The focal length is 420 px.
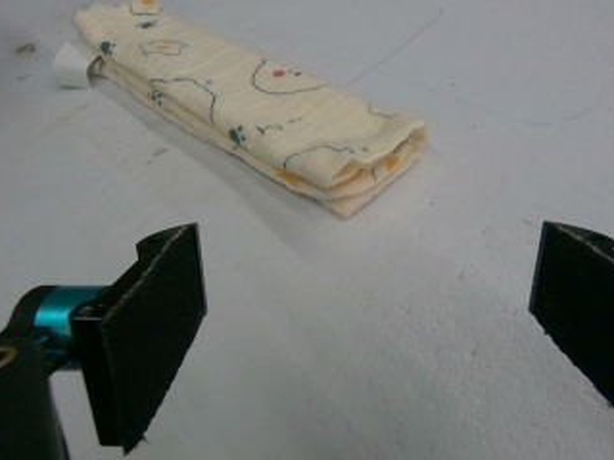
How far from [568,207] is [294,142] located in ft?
0.432

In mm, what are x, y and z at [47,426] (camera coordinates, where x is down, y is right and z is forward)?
(22, -30, 48)

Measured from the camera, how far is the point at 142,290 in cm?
7.5

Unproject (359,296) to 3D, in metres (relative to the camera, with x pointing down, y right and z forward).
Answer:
(0.028, 0.022, 0.175)

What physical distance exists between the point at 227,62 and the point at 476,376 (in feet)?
0.762

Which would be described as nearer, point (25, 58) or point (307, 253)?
point (307, 253)

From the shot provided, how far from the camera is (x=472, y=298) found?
16.5 cm

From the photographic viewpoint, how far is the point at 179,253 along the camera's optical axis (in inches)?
3.61

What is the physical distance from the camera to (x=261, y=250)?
7.80 inches

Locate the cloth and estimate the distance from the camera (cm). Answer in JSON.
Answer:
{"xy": [254, 106], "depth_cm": 23.6}

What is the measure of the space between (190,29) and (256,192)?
0.552 feet

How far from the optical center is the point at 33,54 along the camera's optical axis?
0.376 meters

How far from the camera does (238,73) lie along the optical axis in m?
0.261

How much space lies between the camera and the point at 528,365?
146mm

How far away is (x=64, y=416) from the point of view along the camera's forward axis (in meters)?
0.163

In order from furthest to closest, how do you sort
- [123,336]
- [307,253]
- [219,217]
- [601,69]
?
[601,69] > [219,217] > [307,253] > [123,336]

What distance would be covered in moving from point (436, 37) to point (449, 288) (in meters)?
0.206

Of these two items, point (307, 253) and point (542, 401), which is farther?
point (307, 253)
